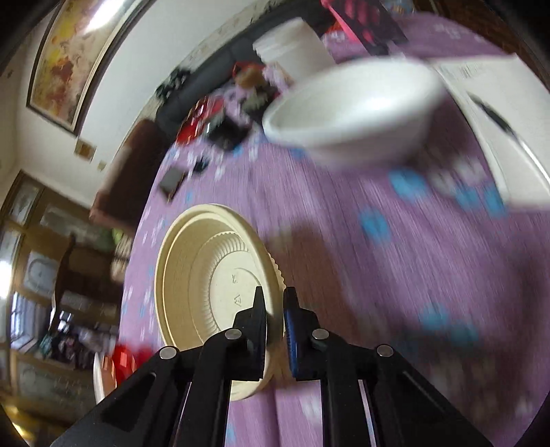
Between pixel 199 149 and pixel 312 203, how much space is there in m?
0.34

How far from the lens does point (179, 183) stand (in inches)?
16.03

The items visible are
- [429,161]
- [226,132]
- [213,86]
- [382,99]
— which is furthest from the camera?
[213,86]

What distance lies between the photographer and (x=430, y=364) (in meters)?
0.08

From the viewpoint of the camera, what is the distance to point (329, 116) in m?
0.19

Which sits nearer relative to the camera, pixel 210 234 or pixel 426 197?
pixel 426 197

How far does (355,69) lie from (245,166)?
0.616ft

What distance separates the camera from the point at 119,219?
3.653 feet

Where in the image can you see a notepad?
[518,94]

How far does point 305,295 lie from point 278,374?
0.229 feet

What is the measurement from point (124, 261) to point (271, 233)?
948 millimetres

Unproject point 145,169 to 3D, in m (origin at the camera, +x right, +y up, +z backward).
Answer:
(-0.950, 0.505, -1.322)

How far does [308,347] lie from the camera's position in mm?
71

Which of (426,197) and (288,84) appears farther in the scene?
(288,84)

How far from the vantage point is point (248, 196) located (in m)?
0.24

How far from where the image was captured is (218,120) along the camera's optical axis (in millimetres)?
279

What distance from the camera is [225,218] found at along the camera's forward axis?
13.0cm

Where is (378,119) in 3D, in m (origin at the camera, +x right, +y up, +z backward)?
(0.057, 0.062, -0.089)
